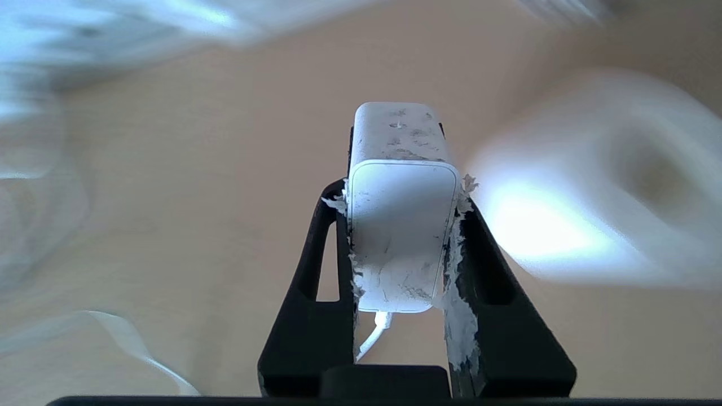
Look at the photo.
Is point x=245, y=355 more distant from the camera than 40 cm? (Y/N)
N
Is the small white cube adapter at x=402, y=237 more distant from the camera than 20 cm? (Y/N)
N
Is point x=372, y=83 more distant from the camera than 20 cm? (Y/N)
Y
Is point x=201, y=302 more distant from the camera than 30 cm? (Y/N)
N
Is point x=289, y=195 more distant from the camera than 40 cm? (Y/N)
N
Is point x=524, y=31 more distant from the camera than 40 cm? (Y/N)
N
